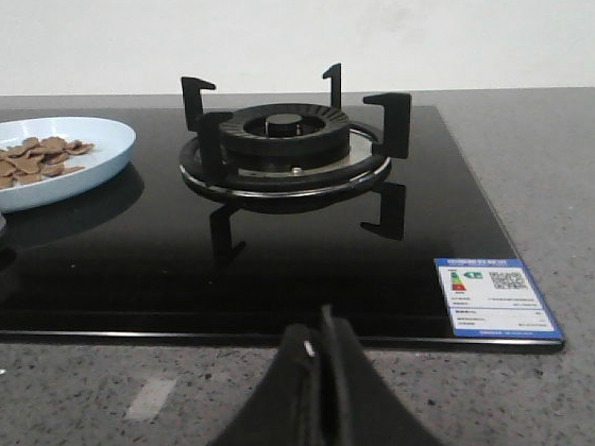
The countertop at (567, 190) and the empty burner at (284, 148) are 8 inches apart.
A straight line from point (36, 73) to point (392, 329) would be 27 inches long.
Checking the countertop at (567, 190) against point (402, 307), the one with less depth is point (402, 307).
